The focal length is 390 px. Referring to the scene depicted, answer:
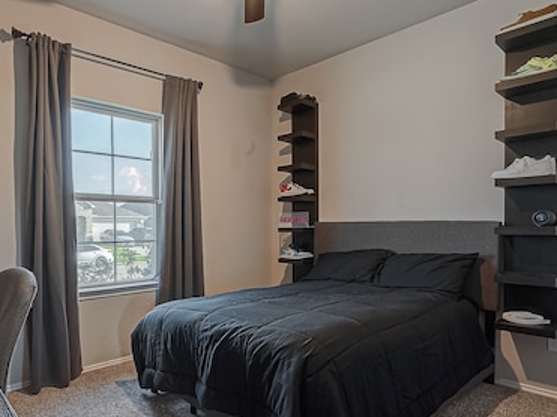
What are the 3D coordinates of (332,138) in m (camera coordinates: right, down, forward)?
(0.47, -0.66, 4.03)

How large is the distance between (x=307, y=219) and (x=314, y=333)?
2.27 metres

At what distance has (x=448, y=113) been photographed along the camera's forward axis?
3.40 meters

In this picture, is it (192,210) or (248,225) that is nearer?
(192,210)

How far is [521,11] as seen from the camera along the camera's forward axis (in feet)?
10.3

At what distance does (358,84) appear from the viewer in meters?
3.88

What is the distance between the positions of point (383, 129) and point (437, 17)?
0.91 metres

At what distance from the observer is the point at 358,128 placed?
3867mm

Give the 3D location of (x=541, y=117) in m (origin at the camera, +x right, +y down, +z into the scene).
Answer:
(1.68, -0.58, 3.01)

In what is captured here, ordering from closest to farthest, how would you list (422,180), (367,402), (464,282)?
(367,402) → (464,282) → (422,180)

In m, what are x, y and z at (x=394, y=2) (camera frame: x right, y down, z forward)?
(0.80, -1.50, 3.19)

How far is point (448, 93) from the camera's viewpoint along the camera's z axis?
3.41 meters

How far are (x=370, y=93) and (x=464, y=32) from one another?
79 centimetres

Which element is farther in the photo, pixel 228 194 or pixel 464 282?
pixel 228 194

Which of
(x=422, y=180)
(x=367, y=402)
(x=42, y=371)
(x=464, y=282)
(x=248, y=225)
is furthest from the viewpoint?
(x=248, y=225)

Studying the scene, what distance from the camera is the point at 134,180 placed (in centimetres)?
327

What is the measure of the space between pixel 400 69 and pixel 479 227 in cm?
146

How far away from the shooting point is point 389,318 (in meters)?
2.09

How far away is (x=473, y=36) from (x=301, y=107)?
4.75 ft

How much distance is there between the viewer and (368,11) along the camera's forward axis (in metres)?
3.28

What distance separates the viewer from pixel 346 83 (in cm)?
396

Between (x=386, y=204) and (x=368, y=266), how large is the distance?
24.9 inches

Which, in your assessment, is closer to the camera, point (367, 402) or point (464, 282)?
point (367, 402)
